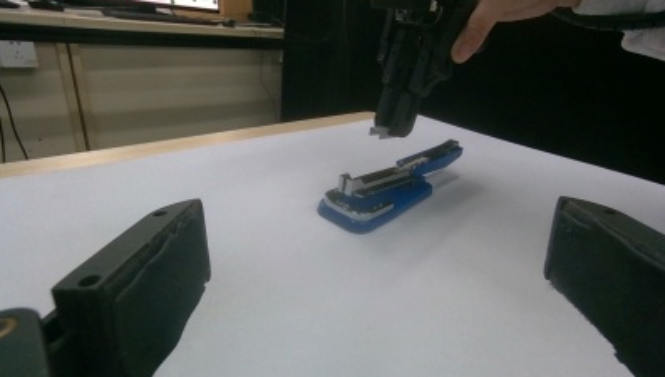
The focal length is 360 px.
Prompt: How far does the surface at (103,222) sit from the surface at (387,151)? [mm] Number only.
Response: 345

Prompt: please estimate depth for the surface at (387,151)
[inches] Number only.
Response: 19.8

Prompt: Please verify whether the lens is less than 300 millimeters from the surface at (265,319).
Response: Yes.

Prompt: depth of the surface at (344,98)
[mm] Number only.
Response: 1332

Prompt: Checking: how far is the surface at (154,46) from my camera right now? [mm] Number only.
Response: 1274

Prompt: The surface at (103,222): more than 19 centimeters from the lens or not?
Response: Yes.

